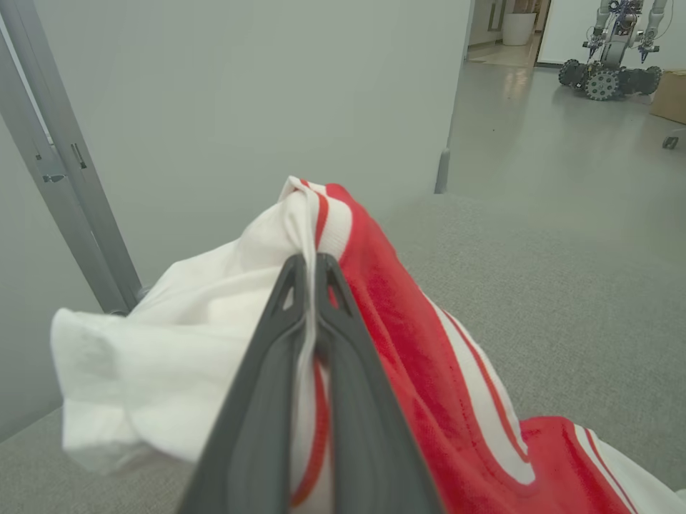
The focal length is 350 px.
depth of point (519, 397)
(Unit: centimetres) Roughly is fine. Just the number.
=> 29
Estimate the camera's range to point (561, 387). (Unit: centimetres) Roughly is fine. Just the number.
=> 30
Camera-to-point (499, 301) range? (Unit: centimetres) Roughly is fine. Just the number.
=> 38
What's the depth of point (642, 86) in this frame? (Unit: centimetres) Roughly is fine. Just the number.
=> 279
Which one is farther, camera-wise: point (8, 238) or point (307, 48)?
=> point (307, 48)
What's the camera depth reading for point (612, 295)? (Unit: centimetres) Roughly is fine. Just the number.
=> 40
